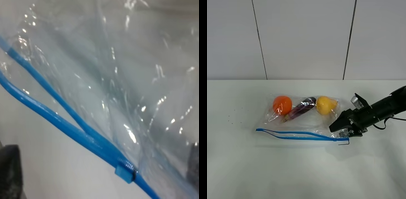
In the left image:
- lateral move to align with the small blue slider @ (124, 173): Right by 1.3 centimetres
- TCP to the small blue slider @ (124, 173) along tool axis: 1.6 centimetres
